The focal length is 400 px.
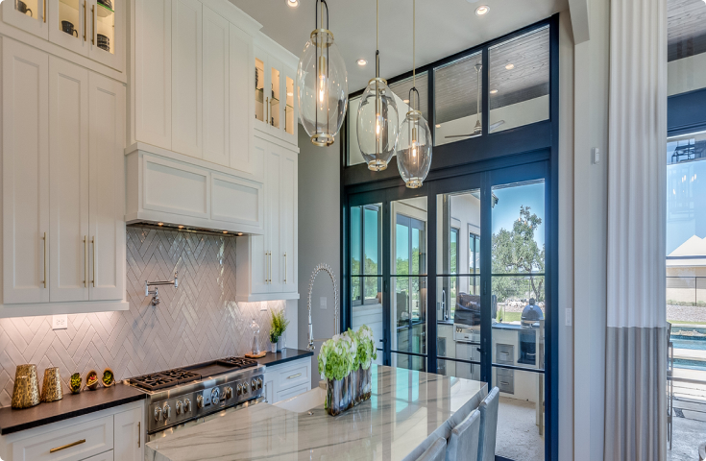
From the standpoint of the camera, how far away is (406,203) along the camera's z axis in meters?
3.78

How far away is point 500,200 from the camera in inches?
124

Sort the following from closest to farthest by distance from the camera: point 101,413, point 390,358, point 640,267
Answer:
point 101,413 → point 640,267 → point 390,358

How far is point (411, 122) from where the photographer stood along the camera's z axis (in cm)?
212

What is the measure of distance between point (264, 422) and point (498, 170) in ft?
8.31

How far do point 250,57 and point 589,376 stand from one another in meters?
3.33

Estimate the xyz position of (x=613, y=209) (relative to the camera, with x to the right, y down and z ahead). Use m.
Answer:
(1.66, -0.13, 2.54)

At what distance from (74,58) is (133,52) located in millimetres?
311

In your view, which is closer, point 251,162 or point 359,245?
point 251,162

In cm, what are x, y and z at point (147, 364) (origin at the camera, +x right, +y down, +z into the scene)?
(-138, 90, 267)

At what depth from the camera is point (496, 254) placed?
10.3 ft

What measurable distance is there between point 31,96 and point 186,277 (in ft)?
4.76

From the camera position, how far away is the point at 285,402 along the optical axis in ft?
6.66

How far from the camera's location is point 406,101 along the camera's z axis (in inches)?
150

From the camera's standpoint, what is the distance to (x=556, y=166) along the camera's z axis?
283 centimetres

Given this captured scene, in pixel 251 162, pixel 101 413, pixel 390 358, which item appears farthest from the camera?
pixel 390 358

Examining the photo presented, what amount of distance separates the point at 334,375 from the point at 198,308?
1.76 m

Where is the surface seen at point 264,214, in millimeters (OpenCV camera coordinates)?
(-735, -132, 3307)

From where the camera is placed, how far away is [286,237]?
3.54 metres

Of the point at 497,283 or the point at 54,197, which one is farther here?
the point at 497,283

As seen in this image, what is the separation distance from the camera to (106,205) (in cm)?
231

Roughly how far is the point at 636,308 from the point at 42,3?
3.80 metres
